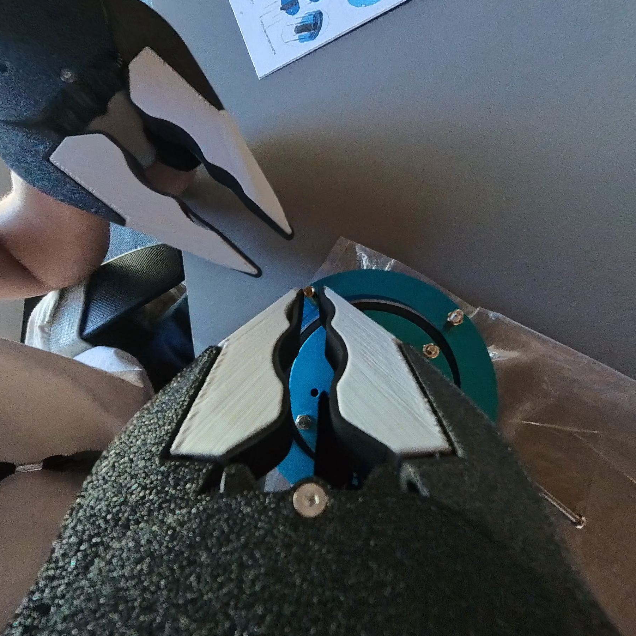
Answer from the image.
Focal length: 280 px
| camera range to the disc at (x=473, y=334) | 134 mm |
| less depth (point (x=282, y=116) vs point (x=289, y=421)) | point (x=289, y=421) |
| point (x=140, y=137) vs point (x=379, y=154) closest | point (x=140, y=137) |
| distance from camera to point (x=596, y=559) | 123 mm |
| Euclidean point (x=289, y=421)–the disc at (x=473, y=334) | 99 mm |
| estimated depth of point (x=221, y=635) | 37 mm |
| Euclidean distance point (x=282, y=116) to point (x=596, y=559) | 339 mm |
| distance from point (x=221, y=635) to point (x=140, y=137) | 204 mm |
